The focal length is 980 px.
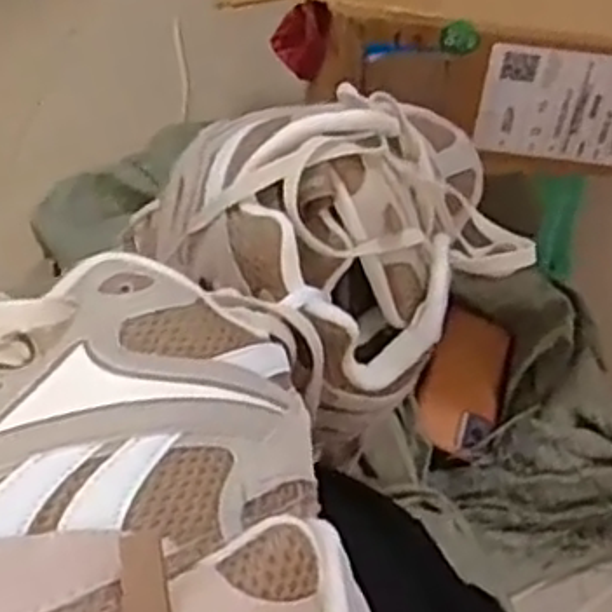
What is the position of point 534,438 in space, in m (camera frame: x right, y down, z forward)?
(0.189, 0.108, 0.818)

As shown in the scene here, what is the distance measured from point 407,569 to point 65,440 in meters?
0.217

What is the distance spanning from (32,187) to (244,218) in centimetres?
72.5

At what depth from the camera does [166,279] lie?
0.331 meters

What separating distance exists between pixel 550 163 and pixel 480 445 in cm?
24.5

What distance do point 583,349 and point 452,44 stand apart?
1.105ft

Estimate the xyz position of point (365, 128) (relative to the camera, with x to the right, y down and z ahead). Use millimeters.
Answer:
(26, -78, 425)

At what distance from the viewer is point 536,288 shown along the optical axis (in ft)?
3.088

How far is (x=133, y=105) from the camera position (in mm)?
1124

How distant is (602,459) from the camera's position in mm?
831

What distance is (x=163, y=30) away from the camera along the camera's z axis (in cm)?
119.1

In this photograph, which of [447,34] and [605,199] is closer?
[447,34]

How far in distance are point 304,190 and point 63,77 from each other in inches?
32.36

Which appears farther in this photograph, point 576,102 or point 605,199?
point 605,199

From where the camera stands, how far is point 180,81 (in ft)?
3.745

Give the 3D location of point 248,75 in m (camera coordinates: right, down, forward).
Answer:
(-0.068, -0.271, 1.133)

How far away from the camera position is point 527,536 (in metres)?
0.812

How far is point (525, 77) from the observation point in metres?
0.708

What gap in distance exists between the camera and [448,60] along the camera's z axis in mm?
702

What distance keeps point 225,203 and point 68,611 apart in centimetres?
19.6
